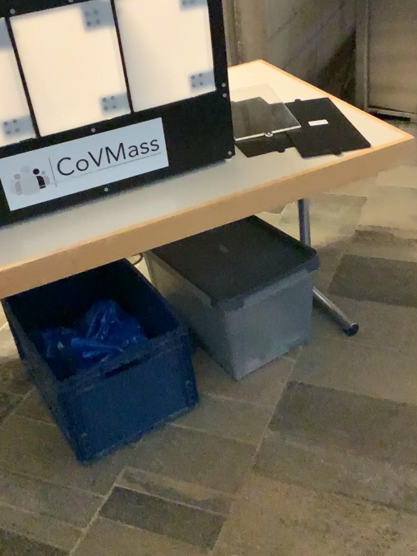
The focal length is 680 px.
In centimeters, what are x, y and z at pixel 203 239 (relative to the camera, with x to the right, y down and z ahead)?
(-2, -12, 219)

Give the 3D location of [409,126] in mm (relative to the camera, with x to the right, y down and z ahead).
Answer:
(1063, -802, 3582)

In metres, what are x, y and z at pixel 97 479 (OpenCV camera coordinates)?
(-0.30, 0.56, 1.91)

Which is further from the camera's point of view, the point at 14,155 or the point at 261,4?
the point at 261,4

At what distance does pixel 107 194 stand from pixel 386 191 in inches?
68.6

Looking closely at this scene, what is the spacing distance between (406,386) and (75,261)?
3.59 ft

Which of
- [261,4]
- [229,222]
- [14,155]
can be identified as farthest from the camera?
[261,4]

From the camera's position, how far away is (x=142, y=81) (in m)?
1.59

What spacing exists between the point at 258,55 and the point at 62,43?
2064 millimetres

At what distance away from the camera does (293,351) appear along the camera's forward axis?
7.38ft

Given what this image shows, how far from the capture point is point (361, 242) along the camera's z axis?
9.00ft

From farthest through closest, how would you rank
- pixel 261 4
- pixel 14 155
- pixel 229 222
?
pixel 261 4
pixel 229 222
pixel 14 155

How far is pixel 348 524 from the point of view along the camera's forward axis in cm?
169

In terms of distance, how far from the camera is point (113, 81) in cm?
155

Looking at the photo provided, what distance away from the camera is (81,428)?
191 cm

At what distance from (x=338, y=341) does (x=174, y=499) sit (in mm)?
779

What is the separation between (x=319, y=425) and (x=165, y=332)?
53 cm

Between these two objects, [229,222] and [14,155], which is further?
[229,222]

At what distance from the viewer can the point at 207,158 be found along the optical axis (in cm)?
176

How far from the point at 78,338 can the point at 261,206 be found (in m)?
0.85

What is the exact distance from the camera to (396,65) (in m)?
3.60

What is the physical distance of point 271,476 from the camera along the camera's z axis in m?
1.85
